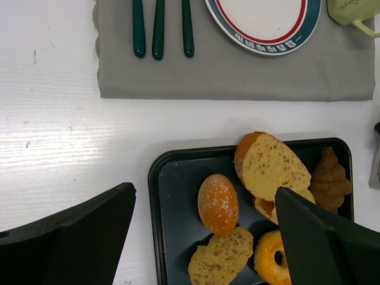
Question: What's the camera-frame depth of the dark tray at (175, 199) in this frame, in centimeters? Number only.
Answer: 37

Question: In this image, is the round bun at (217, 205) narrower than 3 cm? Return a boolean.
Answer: False

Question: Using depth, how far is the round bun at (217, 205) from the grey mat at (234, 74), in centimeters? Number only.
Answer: 19

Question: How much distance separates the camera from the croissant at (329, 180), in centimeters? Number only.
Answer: 41

